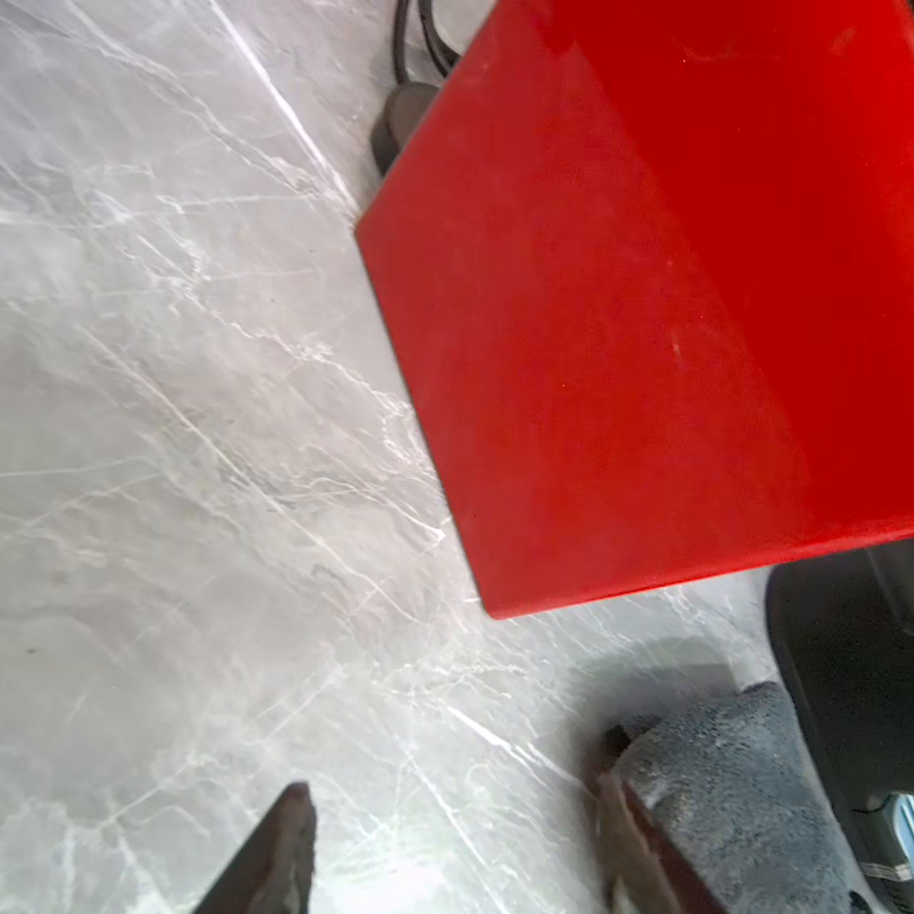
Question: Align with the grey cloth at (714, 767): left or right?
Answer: Right.

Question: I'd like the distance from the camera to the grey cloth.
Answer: 22.1 centimeters.

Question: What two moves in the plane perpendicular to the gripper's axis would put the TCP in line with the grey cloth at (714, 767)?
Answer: 10.0 centimeters right, 10.2 centimeters down.

